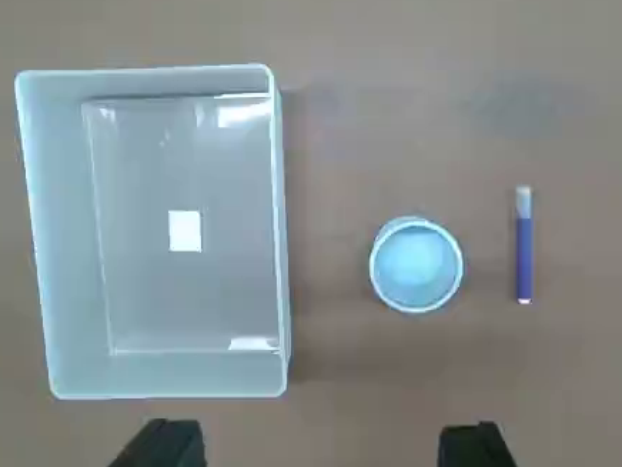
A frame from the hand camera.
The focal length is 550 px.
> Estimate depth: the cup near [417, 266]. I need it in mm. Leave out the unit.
594
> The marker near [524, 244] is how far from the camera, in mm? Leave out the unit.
602
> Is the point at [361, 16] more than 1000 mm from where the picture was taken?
Nope.
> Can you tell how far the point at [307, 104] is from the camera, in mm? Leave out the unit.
618
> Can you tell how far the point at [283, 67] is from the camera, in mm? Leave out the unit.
616
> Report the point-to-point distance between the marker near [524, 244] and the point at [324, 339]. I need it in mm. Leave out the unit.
253
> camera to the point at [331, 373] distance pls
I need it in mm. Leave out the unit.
650
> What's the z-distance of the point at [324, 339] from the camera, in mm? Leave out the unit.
646
